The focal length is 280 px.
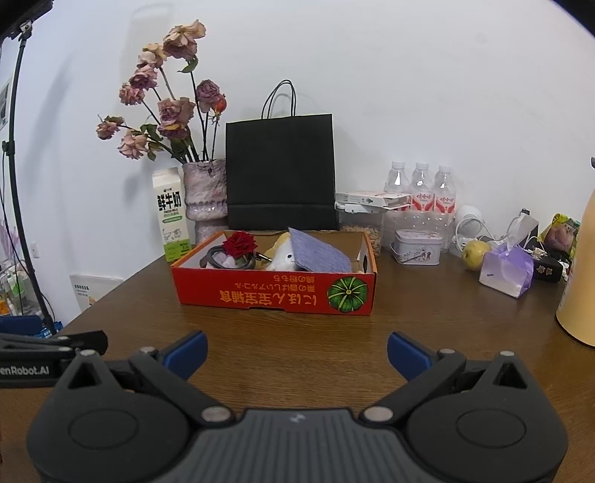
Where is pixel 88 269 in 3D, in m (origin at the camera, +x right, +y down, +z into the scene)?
(-0.933, 0.007, 0.968)

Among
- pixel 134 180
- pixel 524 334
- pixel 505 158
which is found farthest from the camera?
pixel 134 180

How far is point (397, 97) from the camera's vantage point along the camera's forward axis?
1.837ft

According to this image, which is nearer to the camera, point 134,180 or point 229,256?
point 229,256

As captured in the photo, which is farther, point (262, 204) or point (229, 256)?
point (262, 204)

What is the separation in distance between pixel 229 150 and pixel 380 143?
367mm

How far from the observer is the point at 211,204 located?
2.074 ft

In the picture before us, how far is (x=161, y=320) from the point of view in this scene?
0.405m

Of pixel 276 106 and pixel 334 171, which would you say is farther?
pixel 276 106

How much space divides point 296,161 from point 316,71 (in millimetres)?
271

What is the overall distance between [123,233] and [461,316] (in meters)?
1.036

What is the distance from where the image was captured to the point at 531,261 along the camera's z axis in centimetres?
43.7

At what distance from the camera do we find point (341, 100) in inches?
23.25

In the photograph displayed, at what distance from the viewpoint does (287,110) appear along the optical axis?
2.047 feet

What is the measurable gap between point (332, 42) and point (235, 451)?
30.89 inches

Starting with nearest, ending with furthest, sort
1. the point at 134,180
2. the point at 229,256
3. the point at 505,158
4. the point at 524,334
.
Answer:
the point at 524,334
the point at 229,256
the point at 505,158
the point at 134,180

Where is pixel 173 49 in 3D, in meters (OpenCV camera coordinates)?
(-0.223, -0.392, 0.339)

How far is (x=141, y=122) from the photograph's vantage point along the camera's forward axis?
688 mm

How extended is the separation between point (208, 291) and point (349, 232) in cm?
31.9

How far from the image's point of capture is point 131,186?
0.781 m

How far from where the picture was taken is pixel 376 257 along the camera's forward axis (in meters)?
0.629

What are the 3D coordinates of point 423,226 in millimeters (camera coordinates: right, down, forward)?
(308, -103, 627)

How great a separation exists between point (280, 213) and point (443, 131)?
1.539 ft
